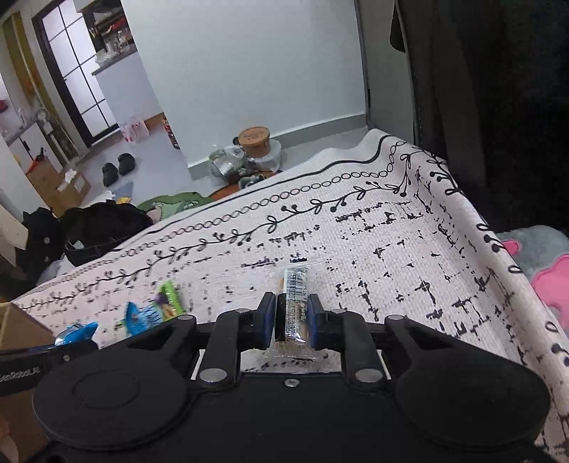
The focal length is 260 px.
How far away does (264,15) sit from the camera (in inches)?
30.45

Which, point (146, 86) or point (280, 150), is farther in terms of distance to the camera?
point (146, 86)

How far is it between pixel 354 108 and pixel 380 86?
21.3 centimetres

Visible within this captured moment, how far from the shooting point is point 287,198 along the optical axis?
0.253 meters

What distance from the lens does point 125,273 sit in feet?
0.810

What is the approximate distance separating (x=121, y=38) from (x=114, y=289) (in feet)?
7.956

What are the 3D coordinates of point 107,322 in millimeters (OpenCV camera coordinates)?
(-190, 90, 213)

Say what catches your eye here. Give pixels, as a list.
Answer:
- clear-wrapped snack bar [293, 303]

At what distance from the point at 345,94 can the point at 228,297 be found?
1181 millimetres

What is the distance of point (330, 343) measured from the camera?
9.0 centimetres

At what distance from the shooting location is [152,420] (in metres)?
0.037

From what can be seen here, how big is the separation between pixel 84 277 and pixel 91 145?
3008mm

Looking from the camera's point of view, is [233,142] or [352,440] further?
[233,142]

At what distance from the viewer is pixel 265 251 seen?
0.713ft

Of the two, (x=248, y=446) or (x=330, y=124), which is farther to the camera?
(x=330, y=124)

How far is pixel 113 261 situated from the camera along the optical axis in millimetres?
263

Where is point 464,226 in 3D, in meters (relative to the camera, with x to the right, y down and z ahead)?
(0.115, -0.005, 0.151)

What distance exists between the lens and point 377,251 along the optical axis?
0.192m
